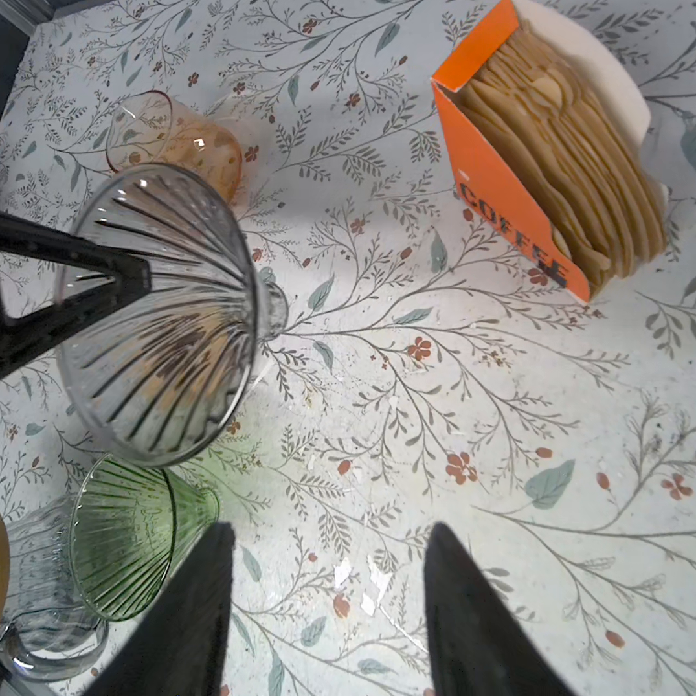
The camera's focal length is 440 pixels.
sideways and up-down gripper shift to the orange box located at (616, 85)	5.4 in to the right and 3.1 in up.
the orange box located at (616, 85) distance along gripper axis	6.3 in.
